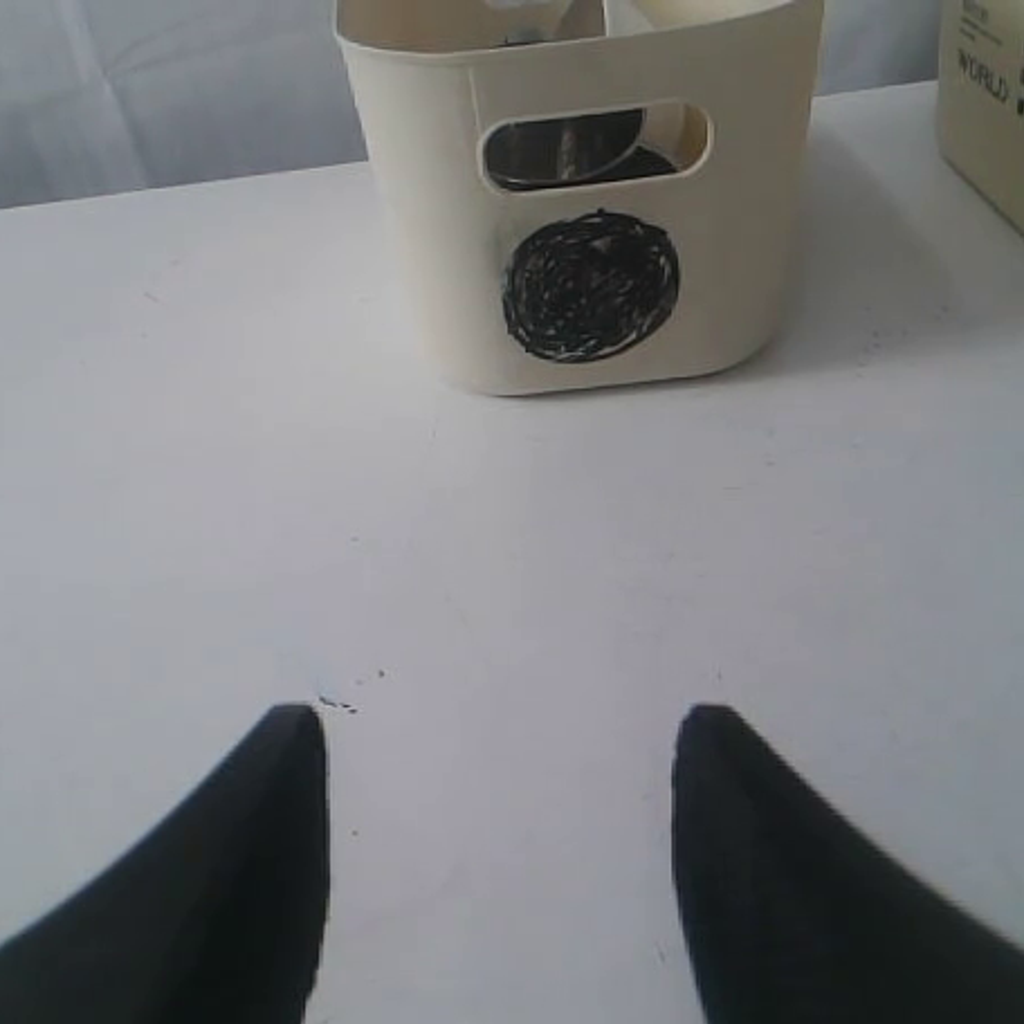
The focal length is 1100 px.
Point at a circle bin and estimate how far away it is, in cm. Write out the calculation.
Location: (580, 205)
Edges: (385, 198), (798, 198)
Span in the image = 798 − 385 = 413 px
Physical span ≈ 14.3 cm
Depth = focal length × physical span / span in the image = 1100 × 14.3 / 413 = 38.1 cm
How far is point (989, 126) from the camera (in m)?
0.500
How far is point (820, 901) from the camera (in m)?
0.088
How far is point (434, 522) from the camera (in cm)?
38.5
